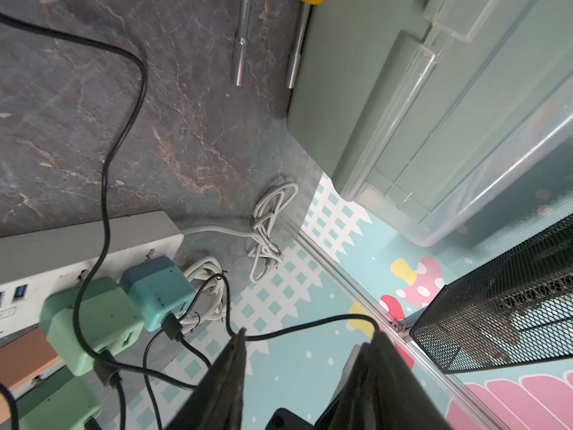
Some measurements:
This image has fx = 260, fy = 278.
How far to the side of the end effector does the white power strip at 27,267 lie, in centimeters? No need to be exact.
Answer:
left by 16 centimeters
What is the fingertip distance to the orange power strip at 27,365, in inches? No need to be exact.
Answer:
roughly 10 inches
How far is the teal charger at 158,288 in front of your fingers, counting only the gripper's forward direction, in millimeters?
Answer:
roughly 98 millimeters
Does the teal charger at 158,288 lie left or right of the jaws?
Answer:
left
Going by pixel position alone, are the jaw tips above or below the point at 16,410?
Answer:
above
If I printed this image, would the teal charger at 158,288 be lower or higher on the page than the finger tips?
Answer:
higher
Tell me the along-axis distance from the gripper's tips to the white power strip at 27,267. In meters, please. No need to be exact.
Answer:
roughly 0.06 meters
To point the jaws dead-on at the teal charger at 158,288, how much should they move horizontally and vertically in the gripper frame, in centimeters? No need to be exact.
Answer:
left by 12 centimeters, down by 7 centimeters
